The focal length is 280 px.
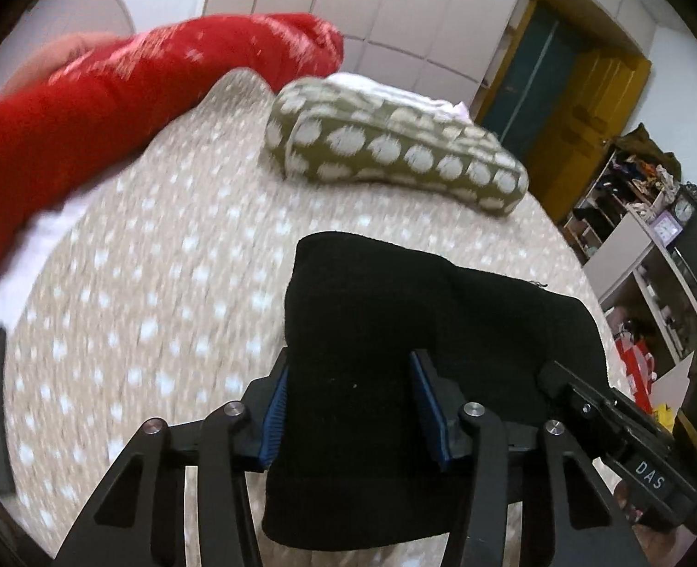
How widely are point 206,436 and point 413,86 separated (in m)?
2.15

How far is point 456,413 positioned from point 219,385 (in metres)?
0.15

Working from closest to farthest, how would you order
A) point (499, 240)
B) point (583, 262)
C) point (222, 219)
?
1. point (222, 219)
2. point (499, 240)
3. point (583, 262)

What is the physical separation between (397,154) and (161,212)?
28.3 cm

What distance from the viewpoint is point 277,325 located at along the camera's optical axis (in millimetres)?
204

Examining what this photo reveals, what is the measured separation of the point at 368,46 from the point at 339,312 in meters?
2.06

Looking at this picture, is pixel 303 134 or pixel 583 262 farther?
pixel 583 262

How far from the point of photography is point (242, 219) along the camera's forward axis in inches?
10.76

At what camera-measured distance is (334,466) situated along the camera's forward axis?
0.273 ft

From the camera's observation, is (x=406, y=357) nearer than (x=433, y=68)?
Yes

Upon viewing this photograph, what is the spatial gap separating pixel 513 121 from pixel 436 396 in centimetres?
342.9

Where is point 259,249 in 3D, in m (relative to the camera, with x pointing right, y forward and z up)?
(-0.081, 0.251, 0.031)

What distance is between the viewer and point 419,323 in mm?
127

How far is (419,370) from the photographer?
101 mm

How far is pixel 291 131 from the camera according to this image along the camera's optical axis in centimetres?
29.0

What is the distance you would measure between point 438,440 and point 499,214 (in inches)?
17.73

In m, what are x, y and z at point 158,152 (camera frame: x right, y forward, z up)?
(-0.268, 0.301, 0.184)

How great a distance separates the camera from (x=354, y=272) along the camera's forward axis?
0.429 ft

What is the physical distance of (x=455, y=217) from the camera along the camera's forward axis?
1.232 feet

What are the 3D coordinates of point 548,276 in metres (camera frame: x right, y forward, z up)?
(0.304, 0.353, 0.011)

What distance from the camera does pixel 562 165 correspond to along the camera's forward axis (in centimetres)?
203.1

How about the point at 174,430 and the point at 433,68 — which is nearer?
the point at 174,430

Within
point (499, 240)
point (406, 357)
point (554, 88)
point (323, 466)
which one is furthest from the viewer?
point (554, 88)
